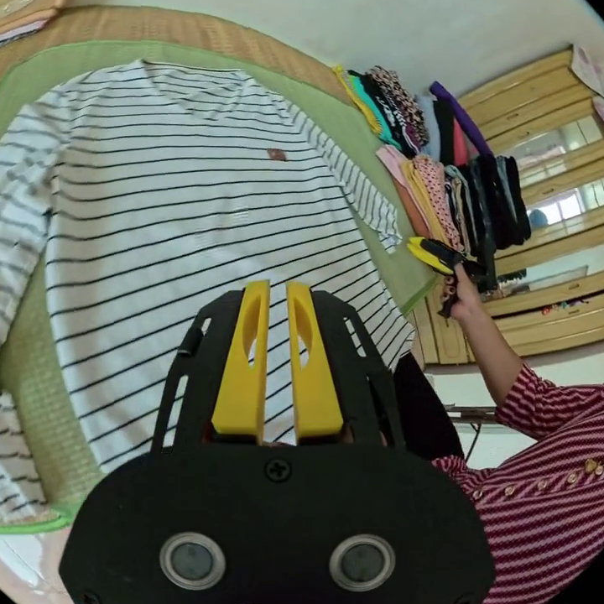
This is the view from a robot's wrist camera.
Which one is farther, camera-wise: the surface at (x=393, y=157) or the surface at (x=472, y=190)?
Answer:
The surface at (x=472, y=190)
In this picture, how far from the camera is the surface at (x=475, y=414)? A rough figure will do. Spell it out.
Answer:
Ninety-four centimetres
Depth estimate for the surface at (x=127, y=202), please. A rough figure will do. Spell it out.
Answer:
Twenty centimetres
